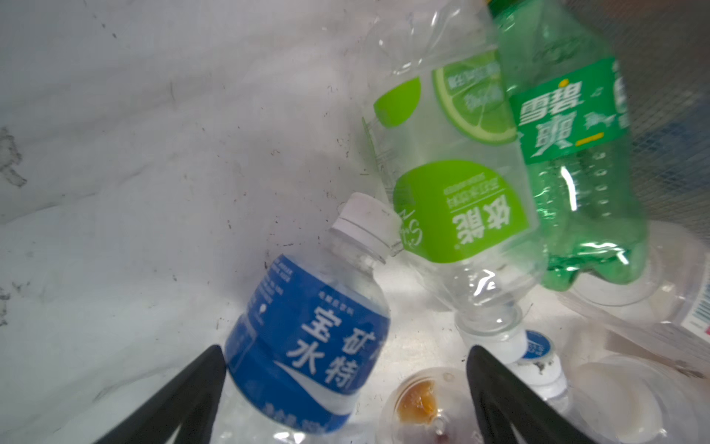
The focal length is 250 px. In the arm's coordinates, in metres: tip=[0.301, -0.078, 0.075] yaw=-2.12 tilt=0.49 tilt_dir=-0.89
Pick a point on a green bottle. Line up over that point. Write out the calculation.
Green bottle: at (563, 80)
Going straight down, the gripper lands at: (346, 363)
Gap right in the picture ~ 0.093 m
Gap up in the picture ~ 0.105 m
Picture right, in the arm's axes = (cos(yaw), sin(yaw)) = (cos(-2.12), sin(-2.12)) = (-0.522, -0.853)
Picture up, in the arm's axes = (-sin(yaw), cos(yaw)) = (0.853, -0.522)
Move = gap right * picture right + gap up * picture up = 0.093 * (-0.522, -0.853) + 0.105 * (0.853, -0.522) = (0.041, -0.134) m
Goal = tip + move = (0.301, -0.078) + (0.041, -0.134) = (0.342, -0.212) m
Length of the move = sqrt(0.041**2 + (-0.134)**2) = 0.140 m
Lined up to begin with (within 0.02 m)? 0.140 >= 0.02, so no
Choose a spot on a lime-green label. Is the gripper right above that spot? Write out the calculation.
Lime-green label: at (457, 205)
Going straight down, the gripper lands at: (346, 363)
Gap right in the picture ~ 0.046 m
Gap up in the picture ~ 0.055 m
Picture right, in the arm's axes = (cos(yaw), sin(yaw)) = (cos(-2.12), sin(-2.12)) = (-0.522, -0.853)
Picture up, in the arm's axes = (-sin(yaw), cos(yaw)) = (0.853, -0.522)
Move = gap right * picture right + gap up * picture up = 0.046 * (-0.522, -0.853) + 0.055 * (0.853, -0.522) = (0.023, -0.068) m
Goal = tip + move = (0.301, -0.078) + (0.023, -0.068) = (0.324, -0.146) m
Length of the move = sqrt(0.023**2 + (-0.068)**2) = 0.072 m
Lined up (within 0.02 m)? 0.072 >= 0.02, so no
